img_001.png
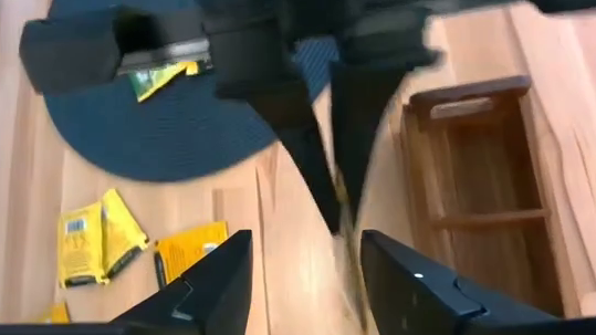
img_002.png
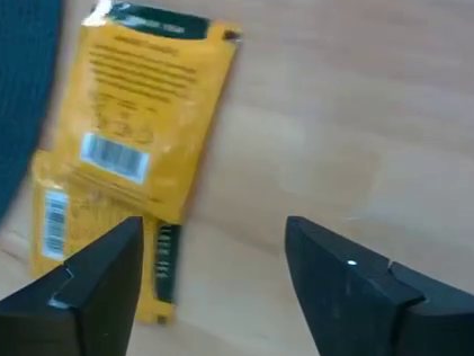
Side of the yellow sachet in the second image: left.
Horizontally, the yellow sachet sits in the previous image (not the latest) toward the left.
